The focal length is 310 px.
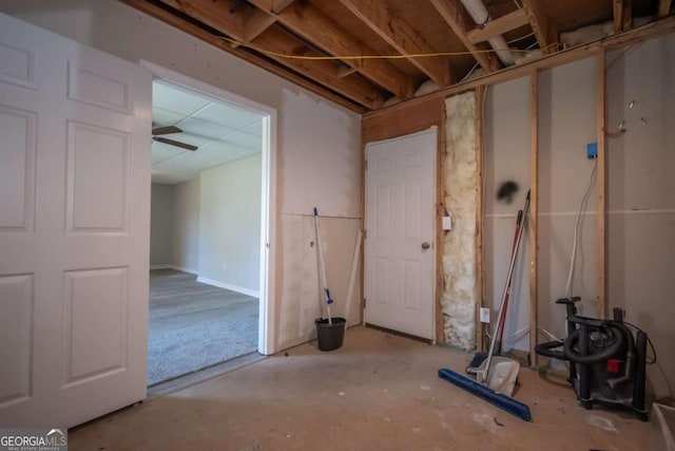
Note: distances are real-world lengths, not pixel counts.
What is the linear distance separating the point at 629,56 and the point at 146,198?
11.1 ft

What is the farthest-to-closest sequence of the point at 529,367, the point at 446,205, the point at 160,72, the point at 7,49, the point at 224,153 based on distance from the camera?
the point at 224,153
the point at 446,205
the point at 529,367
the point at 160,72
the point at 7,49

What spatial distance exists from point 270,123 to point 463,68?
1929mm

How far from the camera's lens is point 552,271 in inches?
94.0

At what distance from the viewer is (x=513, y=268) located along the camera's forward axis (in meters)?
2.54

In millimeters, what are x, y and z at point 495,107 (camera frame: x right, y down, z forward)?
(1398, -1047, 2723)

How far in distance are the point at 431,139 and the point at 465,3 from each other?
1.21 metres

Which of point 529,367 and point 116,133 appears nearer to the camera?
point 116,133

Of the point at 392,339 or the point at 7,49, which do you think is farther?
the point at 392,339

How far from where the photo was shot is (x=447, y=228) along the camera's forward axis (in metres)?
2.91

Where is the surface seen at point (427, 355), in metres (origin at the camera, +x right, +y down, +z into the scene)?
(0.79, 1.13, 2.68)

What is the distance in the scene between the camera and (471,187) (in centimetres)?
280

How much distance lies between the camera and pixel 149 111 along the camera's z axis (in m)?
1.92

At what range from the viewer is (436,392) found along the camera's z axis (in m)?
2.05

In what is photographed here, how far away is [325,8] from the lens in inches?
87.5

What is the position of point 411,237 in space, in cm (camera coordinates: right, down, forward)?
(76, 12, 314)

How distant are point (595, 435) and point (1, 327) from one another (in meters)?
3.01

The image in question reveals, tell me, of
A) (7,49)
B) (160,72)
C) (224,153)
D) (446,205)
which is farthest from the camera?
(224,153)

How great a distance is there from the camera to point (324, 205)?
10.3 ft

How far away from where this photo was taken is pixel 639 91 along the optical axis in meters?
2.10

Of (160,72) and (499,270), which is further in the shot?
(499,270)

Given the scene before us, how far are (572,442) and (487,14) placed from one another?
2595 millimetres

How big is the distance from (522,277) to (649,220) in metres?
0.87
